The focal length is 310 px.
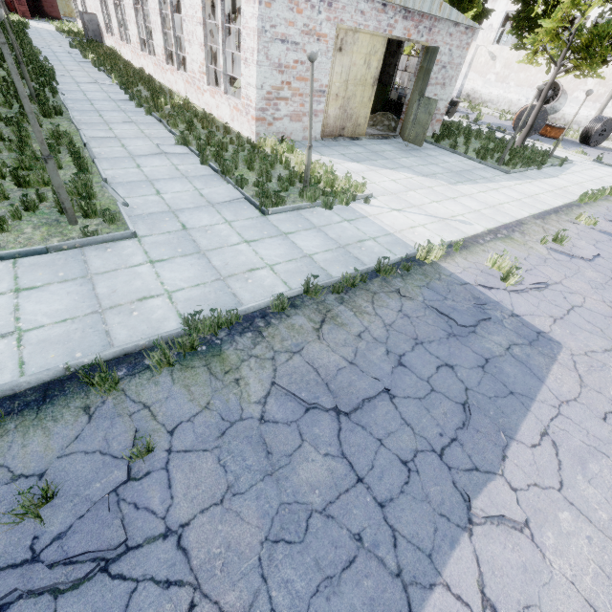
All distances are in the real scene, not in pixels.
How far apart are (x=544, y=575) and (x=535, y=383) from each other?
267cm

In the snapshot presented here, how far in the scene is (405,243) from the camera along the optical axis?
7.84m

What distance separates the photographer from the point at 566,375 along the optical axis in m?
5.11

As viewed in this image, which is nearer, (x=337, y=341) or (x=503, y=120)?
(x=337, y=341)

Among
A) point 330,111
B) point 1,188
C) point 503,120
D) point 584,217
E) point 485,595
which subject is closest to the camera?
point 485,595

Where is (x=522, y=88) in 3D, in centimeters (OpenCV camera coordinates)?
(2226, -2236, 3145)

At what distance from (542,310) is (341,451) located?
219 inches

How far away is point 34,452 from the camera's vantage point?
3.21 metres

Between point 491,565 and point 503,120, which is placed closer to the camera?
point 491,565

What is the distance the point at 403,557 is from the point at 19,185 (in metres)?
10.2

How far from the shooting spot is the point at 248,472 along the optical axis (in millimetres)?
3346

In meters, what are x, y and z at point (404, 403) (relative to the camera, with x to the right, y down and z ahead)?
(1.38, 1.36, 4.28)

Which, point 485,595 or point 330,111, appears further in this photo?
point 330,111

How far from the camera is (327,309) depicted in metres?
5.53

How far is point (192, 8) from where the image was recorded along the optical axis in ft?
44.7

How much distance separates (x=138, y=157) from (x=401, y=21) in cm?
1254

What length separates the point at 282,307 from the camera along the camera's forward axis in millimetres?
5281

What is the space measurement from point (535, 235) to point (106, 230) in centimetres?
1157

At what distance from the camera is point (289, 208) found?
8.23m

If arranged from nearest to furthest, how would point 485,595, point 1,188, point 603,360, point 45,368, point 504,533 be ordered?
point 485,595, point 504,533, point 45,368, point 603,360, point 1,188

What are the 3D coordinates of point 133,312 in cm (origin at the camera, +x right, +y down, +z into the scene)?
(-274, 10, 485)

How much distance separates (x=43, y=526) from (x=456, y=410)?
4784 millimetres

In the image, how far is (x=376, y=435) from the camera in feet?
12.7
